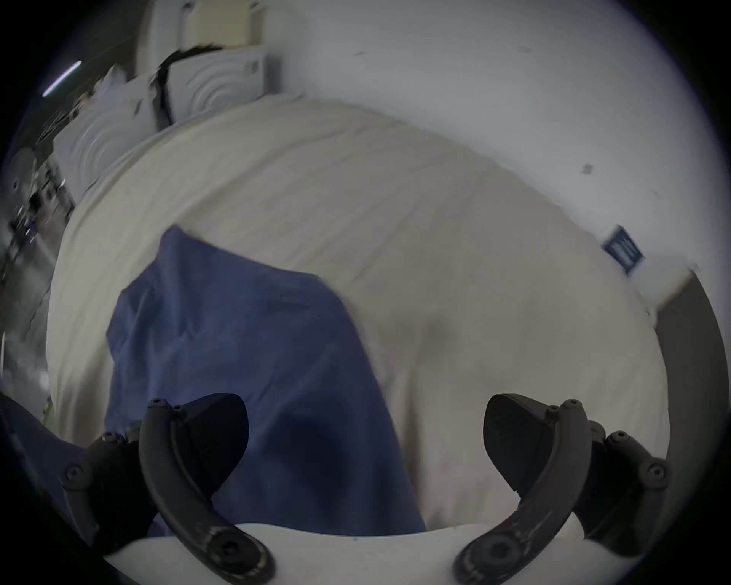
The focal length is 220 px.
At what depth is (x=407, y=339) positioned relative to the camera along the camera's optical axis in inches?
5.51

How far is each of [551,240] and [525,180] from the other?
1.055ft

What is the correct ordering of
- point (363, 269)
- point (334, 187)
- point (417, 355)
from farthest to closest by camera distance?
point (334, 187) → point (363, 269) → point (417, 355)

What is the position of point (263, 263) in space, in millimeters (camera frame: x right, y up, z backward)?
(-78, 22, -153)

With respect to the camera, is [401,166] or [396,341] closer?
[396,341]

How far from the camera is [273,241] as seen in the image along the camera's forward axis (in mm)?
166

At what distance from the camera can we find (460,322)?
0.506ft

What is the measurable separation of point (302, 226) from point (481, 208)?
0.792 feet

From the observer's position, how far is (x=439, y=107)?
22.52 inches

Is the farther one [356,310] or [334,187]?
[334,187]

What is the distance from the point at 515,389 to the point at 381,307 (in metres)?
0.123

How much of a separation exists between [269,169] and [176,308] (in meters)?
0.195

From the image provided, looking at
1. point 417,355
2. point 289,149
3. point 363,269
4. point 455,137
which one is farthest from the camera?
point 455,137

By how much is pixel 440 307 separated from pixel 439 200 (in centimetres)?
15.6

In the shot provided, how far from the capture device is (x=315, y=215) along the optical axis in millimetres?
189

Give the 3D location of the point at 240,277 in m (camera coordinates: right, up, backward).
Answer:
(-0.093, 0.011, -0.144)

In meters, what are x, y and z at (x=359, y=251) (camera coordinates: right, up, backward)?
(-0.005, 0.034, -0.174)

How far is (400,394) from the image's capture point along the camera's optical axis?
0.120 meters

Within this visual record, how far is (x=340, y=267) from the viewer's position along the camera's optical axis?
0.533ft

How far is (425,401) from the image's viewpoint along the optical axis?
12.0 centimetres

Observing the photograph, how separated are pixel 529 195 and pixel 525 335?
42.4 centimetres

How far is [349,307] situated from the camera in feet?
0.478

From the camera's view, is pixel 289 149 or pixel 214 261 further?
pixel 289 149
